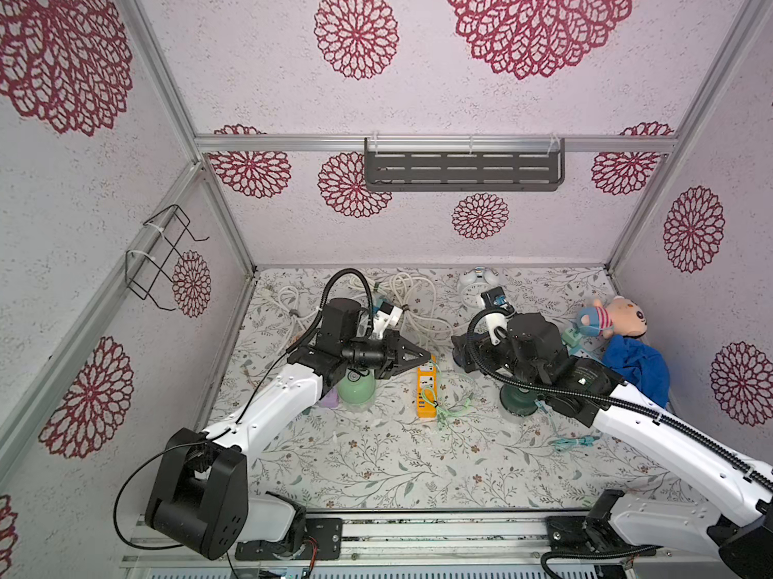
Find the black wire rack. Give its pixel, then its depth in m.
(153, 270), 0.775 m
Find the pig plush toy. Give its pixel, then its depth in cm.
(622, 318), 101.4 cm
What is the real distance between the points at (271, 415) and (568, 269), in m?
1.041
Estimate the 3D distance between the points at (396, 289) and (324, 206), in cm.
31.6
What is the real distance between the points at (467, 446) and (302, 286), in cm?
67.9
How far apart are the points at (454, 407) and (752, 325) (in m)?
0.644
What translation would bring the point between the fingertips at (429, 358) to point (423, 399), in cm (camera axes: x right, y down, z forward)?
-0.9, 11.8, 14.2
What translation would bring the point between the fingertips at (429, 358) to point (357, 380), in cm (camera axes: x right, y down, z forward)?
-15.8, 6.3, 9.9
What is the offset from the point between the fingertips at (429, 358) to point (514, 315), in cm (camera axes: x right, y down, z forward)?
13.3, -9.0, -14.4
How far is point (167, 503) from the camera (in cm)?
42.9
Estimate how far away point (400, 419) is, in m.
0.918
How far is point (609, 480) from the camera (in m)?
0.829
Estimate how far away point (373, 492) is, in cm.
81.7
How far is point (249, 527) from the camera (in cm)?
53.4
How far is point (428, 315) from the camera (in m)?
1.113
